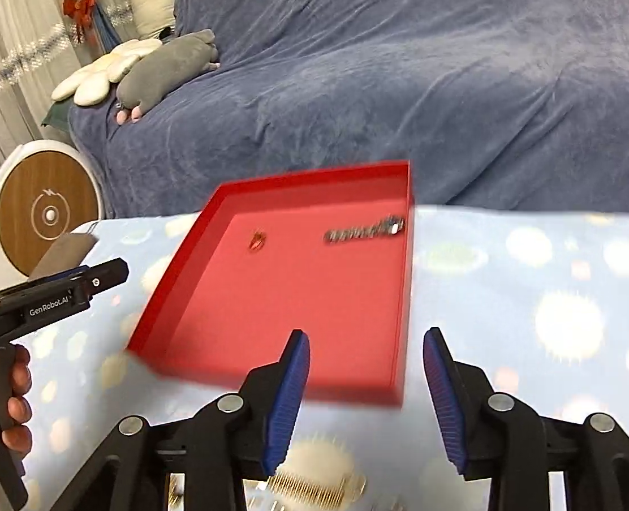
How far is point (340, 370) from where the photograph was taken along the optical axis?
263 millimetres

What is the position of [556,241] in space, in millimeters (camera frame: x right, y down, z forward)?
(234, -13, 281)

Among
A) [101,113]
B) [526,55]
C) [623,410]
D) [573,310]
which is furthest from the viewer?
[101,113]

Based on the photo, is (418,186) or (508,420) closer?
(508,420)

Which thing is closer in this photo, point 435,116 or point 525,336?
point 525,336

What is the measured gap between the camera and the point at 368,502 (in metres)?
0.188

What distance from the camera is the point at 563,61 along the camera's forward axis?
557 millimetres

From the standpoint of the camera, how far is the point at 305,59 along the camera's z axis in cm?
93.5

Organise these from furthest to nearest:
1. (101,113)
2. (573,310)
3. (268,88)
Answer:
(101,113) > (268,88) > (573,310)

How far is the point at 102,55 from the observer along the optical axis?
1.277 metres

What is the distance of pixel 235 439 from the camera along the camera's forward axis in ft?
0.241

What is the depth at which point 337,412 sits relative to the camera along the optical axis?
9.49 inches

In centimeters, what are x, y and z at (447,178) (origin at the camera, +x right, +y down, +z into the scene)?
(28.8, -16.9, 71.1)

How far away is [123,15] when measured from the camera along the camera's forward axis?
139.2 centimetres

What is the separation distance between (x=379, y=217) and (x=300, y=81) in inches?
23.27

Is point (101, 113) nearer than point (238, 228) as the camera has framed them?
No

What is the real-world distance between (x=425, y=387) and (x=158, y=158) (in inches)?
40.99

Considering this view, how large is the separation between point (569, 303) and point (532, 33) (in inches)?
33.95

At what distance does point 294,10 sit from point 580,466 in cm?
129.4

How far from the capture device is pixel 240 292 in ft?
1.168

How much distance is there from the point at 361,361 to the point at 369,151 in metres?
0.593

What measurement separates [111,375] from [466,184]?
73.4 cm

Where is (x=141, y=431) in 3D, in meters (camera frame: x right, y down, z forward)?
(-0.044, 0.043, 0.070)
